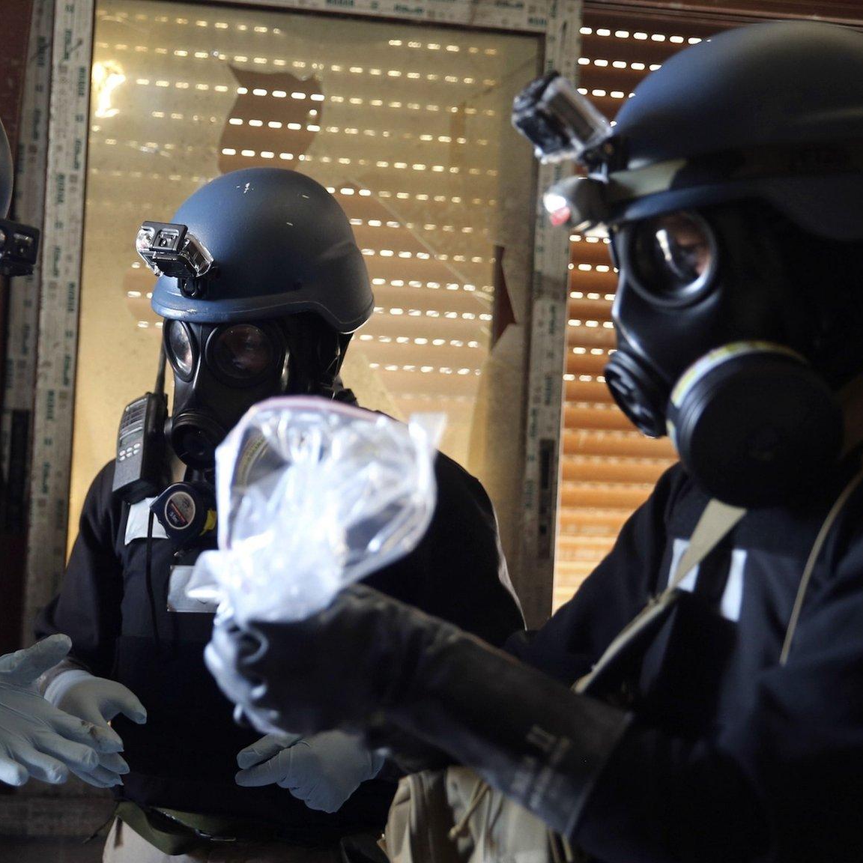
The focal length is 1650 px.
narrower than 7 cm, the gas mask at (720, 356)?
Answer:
no
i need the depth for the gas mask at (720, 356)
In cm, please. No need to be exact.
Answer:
around 118 cm
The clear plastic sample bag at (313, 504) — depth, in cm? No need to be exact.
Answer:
around 117 cm
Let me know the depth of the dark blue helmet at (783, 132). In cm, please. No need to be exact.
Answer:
around 121 cm
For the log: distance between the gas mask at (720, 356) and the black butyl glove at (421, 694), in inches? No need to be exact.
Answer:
around 13 in
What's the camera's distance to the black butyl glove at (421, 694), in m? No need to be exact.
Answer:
around 1.13 m
